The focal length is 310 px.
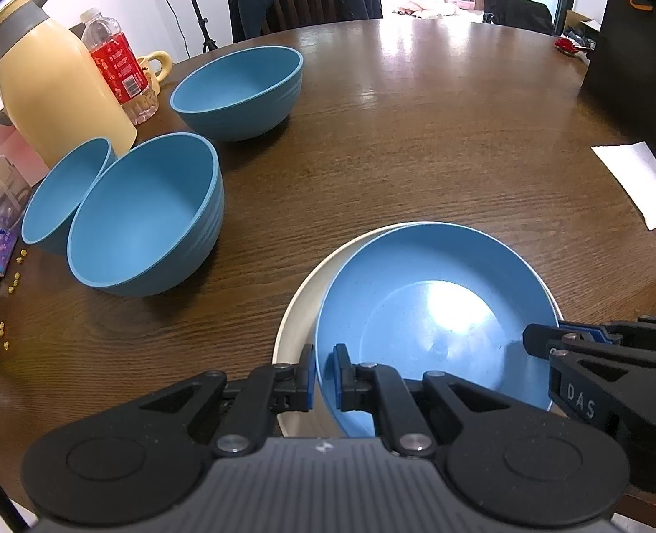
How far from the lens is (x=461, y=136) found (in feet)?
0.97

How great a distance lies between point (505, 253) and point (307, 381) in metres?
0.14

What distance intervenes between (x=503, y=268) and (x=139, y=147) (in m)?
0.31

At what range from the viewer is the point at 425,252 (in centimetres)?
18.8

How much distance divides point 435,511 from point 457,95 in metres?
0.42

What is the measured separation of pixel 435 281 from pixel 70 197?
0.42m

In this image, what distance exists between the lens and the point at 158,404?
0.07 meters

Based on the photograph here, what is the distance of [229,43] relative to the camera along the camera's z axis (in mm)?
1305

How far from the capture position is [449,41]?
42.7 cm

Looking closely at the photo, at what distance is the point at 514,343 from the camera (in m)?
0.17

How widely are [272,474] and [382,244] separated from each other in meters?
0.15

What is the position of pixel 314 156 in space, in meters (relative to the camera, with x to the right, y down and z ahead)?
(-0.014, -0.109, 0.296)

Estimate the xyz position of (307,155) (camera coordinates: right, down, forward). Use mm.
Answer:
(-21, -112, 299)

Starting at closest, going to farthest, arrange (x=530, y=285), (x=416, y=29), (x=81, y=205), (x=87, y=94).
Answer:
1. (x=530, y=285)
2. (x=81, y=205)
3. (x=87, y=94)
4. (x=416, y=29)

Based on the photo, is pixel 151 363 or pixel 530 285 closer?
pixel 530 285

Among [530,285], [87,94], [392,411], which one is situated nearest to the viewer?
[392,411]

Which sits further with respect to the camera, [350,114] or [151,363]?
[350,114]

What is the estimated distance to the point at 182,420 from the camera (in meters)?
0.06

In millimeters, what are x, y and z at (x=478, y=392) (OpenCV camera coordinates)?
(44, 36, 78)

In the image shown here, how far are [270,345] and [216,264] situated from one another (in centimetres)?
8.7

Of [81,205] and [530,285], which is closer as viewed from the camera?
[530,285]

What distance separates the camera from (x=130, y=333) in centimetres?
22.8

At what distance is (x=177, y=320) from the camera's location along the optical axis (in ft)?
0.75
